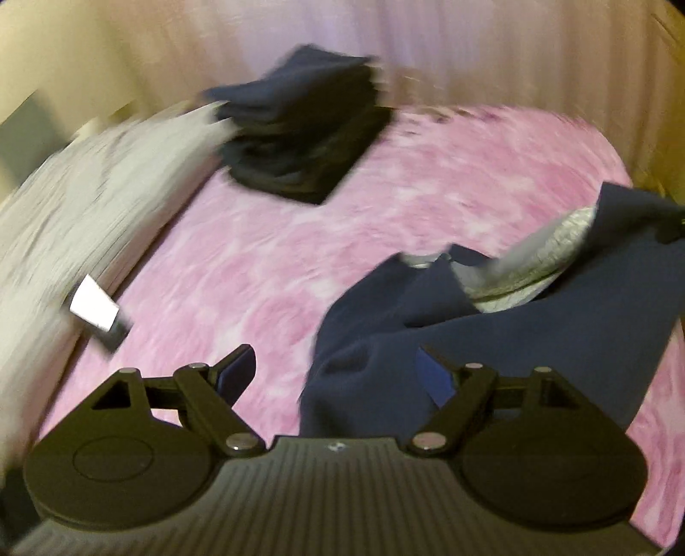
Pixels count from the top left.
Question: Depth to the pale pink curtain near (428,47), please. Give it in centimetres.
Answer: about 91.9 centimetres

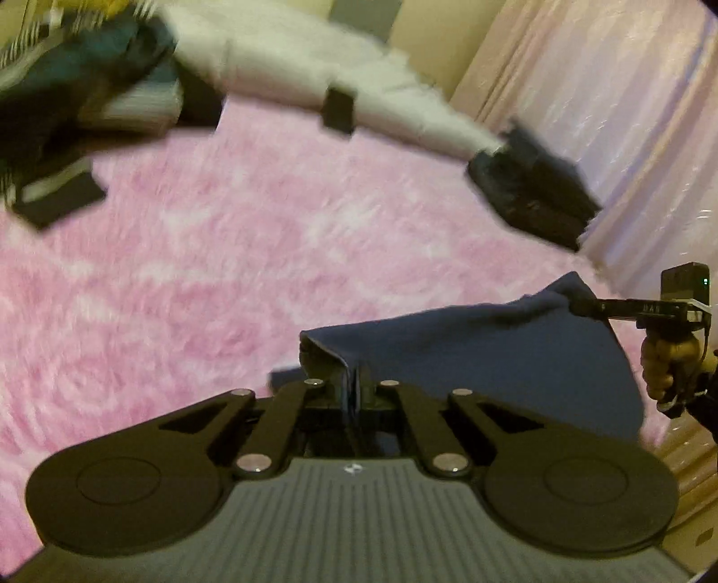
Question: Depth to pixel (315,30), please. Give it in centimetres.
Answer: about 94.7 centimetres

